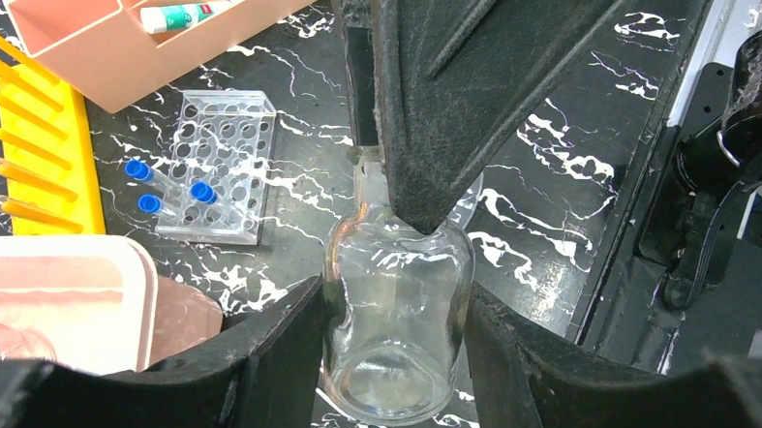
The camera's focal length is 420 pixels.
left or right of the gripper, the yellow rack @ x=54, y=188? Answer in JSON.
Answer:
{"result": "left"}
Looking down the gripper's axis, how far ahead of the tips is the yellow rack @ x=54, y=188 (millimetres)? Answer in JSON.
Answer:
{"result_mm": 176}
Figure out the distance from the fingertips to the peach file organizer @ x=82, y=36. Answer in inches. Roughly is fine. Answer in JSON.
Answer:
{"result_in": 14}
